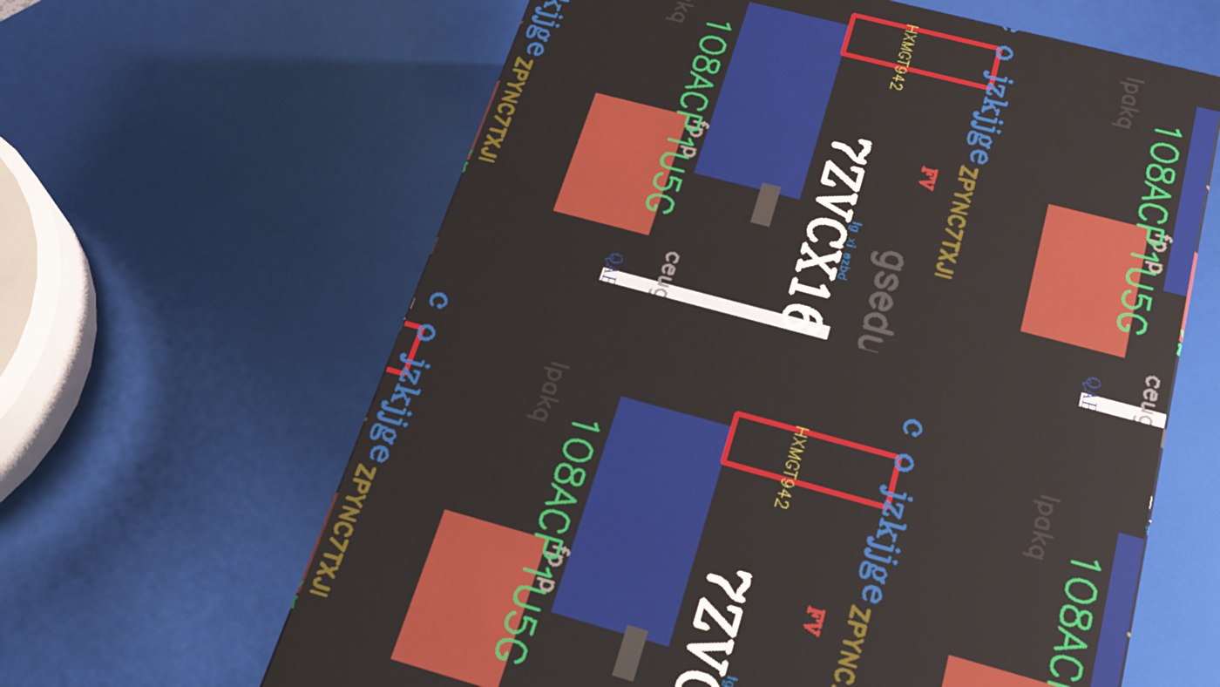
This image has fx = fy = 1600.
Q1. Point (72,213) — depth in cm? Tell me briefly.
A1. About 42.3 cm from the camera.

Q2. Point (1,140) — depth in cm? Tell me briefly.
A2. About 39.5 cm from the camera.

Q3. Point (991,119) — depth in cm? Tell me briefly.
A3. About 35.6 cm from the camera.

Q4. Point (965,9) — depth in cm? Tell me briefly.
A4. About 44.2 cm from the camera.

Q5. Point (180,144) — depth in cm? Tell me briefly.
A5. About 43.0 cm from the camera.

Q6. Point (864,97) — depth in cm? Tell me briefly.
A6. About 36.0 cm from the camera.

